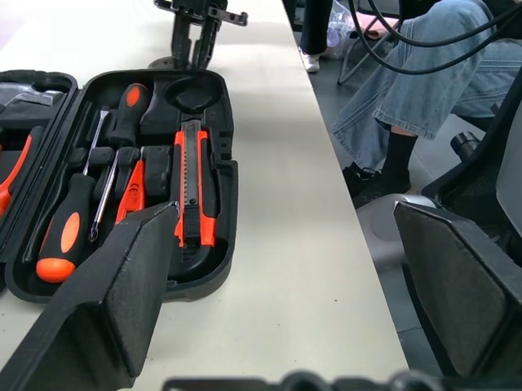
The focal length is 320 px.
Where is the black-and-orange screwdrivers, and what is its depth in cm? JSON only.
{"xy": [70, 235], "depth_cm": 21.1}
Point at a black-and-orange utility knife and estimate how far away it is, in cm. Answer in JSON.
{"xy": [192, 191], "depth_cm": 24.4}
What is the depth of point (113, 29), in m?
0.420
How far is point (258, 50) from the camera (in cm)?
41.6
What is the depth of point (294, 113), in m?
0.340
